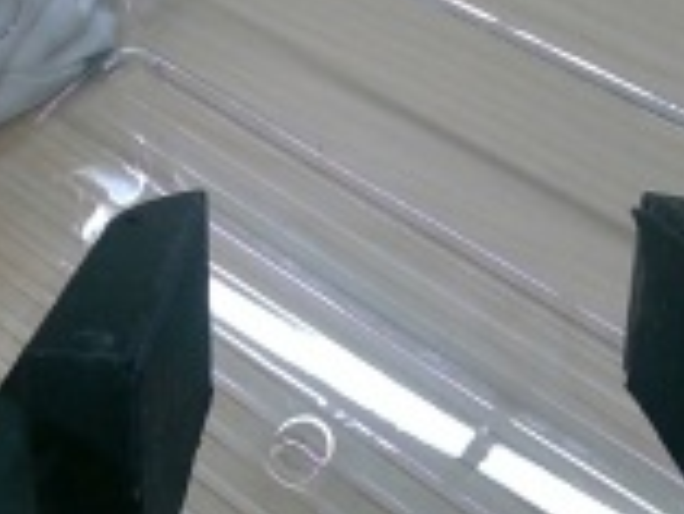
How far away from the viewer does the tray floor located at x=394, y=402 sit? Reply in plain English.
Depth: 0.23 m.
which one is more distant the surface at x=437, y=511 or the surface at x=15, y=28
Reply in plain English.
The surface at x=15, y=28 is the farther one.
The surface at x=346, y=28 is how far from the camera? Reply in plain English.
Maybe 0.31 m.
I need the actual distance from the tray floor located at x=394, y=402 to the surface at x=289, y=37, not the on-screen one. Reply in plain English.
I'd say 0.13 m.
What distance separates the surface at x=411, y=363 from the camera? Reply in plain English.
0.24 m or so.
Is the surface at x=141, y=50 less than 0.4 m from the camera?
yes
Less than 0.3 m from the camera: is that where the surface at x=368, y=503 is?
yes
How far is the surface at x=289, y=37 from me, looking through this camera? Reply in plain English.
About 0.30 m from the camera.
